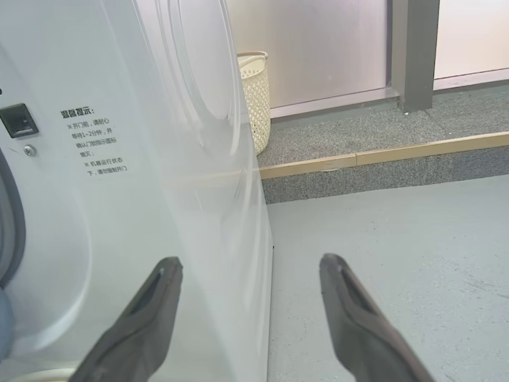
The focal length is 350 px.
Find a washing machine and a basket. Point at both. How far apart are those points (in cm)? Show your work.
Washing machine: at (63, 58), depth ≈ 21.0 cm
Basket: at (254, 59), depth ≈ 87.7 cm
Difference across the image ≈ 31.9 cm
Depth difference = 87.7 − 21.0 = 66.7 cm
Distance = √(difference across the image² + depth difference²) = √(31.9² + 66.7²) = 73.9 cm
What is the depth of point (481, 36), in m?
1.05
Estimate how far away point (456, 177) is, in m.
0.92
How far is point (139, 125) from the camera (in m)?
0.23
